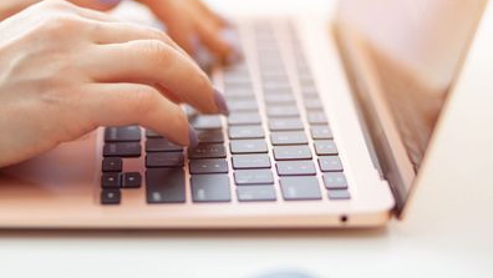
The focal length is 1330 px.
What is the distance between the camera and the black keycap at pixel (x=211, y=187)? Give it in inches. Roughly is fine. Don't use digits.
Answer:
twenty-three inches
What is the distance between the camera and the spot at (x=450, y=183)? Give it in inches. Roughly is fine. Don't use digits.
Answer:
twenty-four inches
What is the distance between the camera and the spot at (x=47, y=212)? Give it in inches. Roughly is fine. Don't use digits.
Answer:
twenty-two inches
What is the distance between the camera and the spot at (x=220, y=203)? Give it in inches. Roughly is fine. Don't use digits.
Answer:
twenty-two inches
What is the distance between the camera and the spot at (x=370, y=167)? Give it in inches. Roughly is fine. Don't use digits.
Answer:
twenty-three inches
